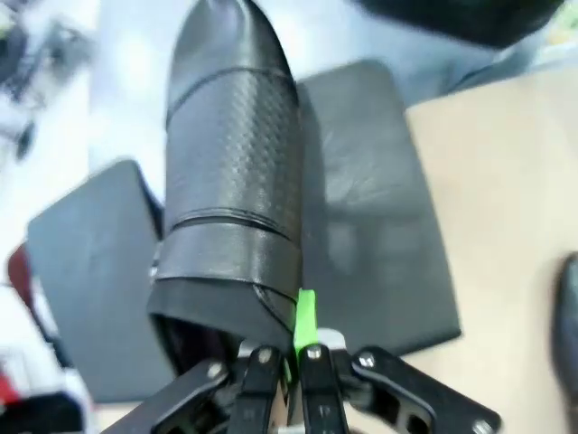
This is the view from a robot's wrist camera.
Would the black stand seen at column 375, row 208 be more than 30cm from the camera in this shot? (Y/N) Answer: N.
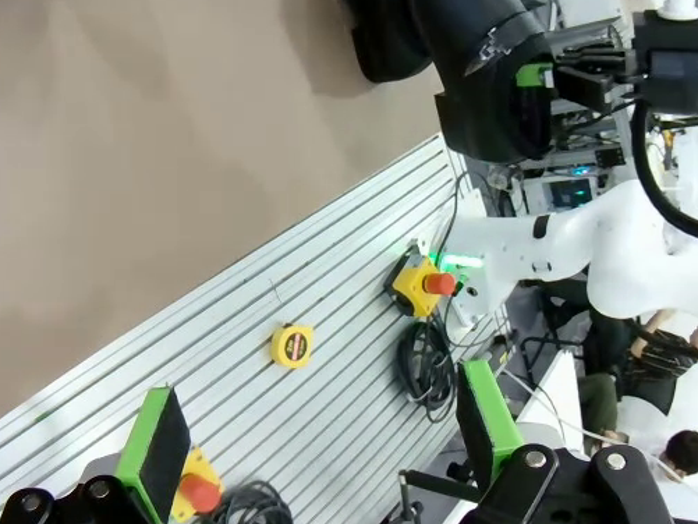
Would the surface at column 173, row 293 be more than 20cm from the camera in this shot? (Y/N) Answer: Y.
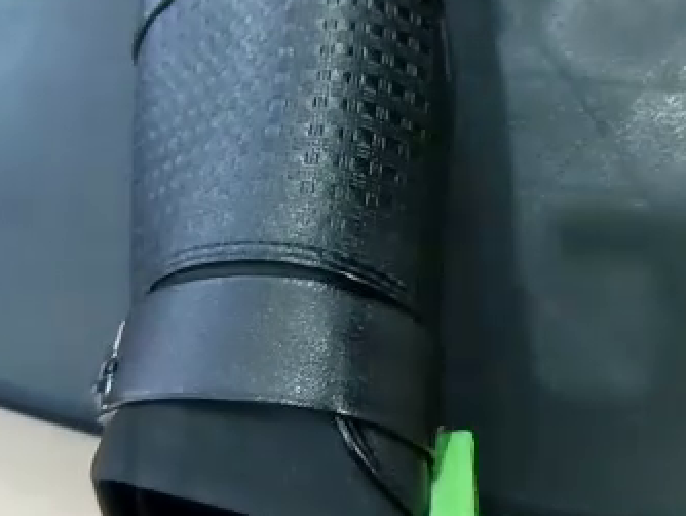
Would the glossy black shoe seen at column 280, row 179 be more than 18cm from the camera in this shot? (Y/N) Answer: N.
